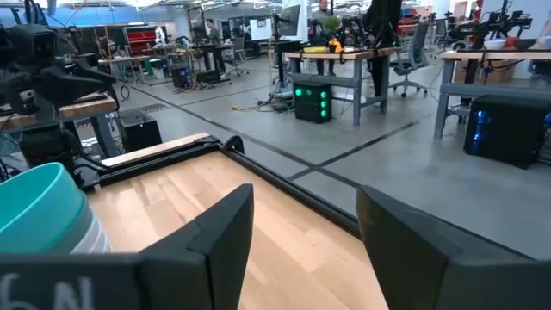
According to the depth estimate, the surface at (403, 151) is 284.5 centimeters from the camera.
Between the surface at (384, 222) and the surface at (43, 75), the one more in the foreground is the surface at (384, 222).
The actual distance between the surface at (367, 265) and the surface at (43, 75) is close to 55.1 centimeters.
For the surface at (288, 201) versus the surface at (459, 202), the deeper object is the surface at (459, 202).
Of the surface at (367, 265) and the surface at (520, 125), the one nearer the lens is the surface at (367, 265).
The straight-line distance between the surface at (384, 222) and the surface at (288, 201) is 45.8 centimeters.
